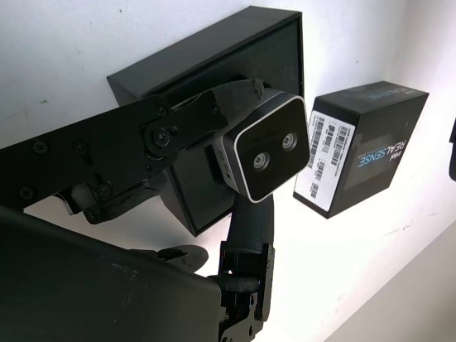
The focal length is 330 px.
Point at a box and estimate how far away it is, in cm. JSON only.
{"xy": [361, 126], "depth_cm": 21.1}
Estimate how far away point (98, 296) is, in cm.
6.3
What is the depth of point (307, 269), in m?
0.394
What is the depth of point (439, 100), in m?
0.349
